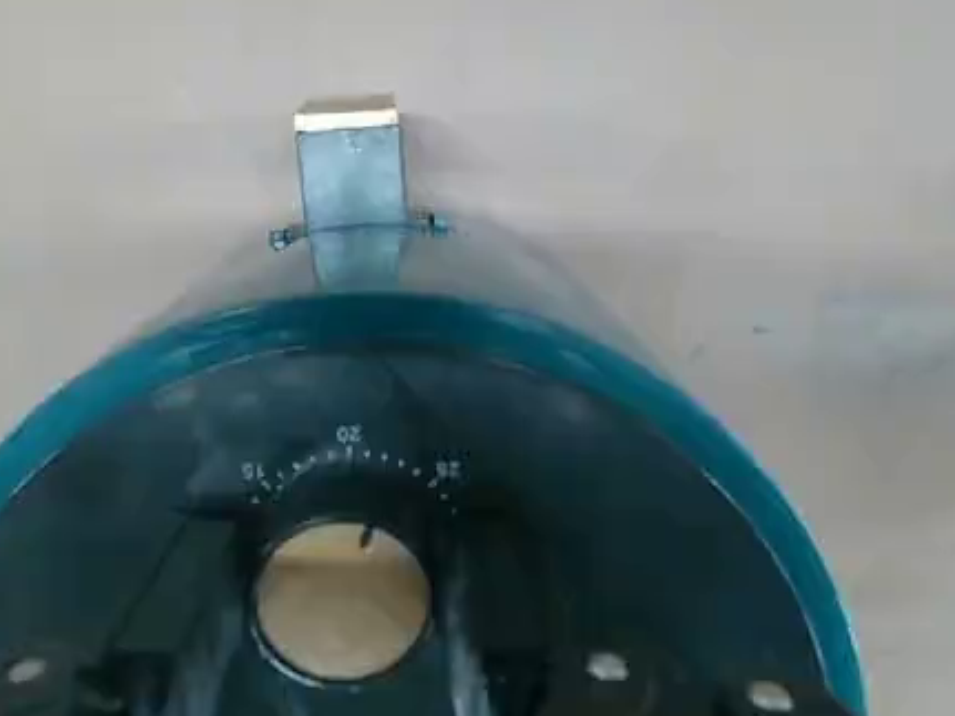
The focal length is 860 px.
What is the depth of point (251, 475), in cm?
17.0
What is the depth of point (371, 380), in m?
0.17
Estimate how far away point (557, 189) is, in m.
0.42
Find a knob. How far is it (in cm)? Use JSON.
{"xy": [344, 601], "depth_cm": 15.2}
